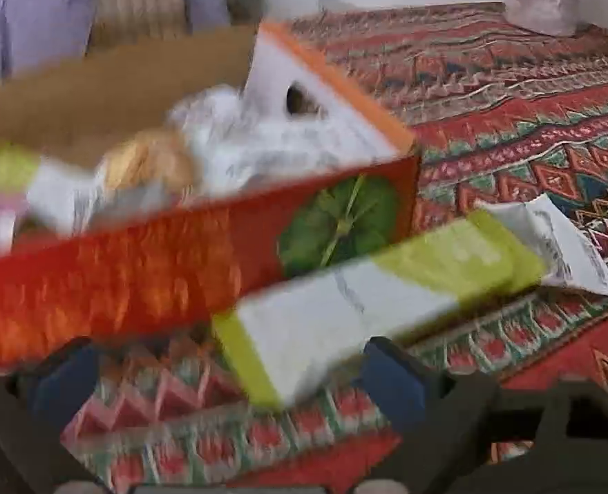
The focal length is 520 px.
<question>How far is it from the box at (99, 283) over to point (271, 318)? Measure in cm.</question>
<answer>7.1 cm</answer>
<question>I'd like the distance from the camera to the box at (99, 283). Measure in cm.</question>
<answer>19.1 cm</answer>
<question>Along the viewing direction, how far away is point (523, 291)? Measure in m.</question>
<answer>0.248 m</answer>
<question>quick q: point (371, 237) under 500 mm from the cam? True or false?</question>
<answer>true</answer>
